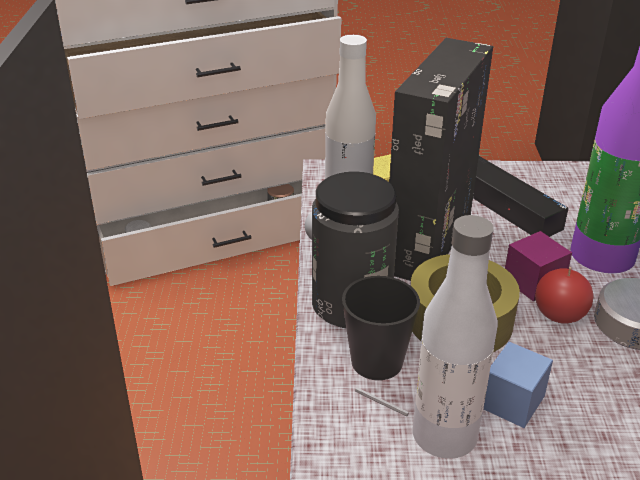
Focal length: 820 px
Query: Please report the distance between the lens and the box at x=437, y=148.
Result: approx. 32.7 inches
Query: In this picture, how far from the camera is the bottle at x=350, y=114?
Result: approx. 37.4 inches
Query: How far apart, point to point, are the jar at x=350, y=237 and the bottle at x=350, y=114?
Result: approx. 8.2 inches
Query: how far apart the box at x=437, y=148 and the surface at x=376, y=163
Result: approx. 10.8 inches
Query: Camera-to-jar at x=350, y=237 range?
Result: approx. 31.4 inches
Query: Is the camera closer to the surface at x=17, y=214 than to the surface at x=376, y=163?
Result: yes
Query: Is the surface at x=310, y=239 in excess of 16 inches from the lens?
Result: yes
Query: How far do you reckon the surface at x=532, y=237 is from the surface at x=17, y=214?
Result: approx. 22.8 inches
